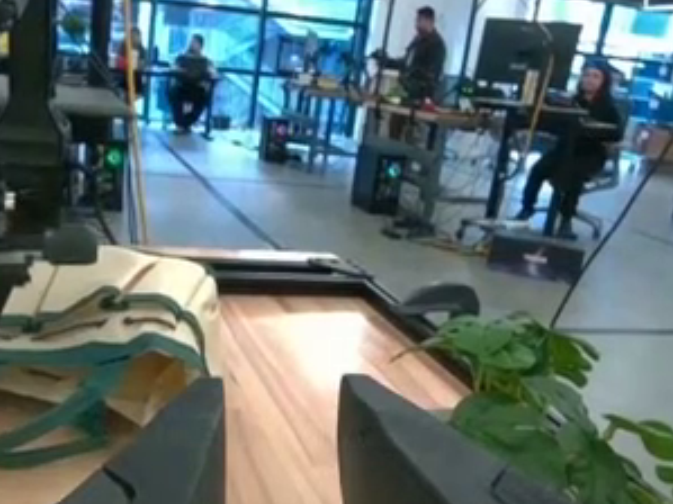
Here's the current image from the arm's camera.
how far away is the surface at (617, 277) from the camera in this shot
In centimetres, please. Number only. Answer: 463.3
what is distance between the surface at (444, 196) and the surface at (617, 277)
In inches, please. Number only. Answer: 51.5
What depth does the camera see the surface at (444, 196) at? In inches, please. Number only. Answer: 213.2
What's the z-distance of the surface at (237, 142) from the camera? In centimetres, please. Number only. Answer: 606.5
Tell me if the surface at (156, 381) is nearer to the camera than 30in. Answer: yes
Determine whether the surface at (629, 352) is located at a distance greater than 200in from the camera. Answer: no
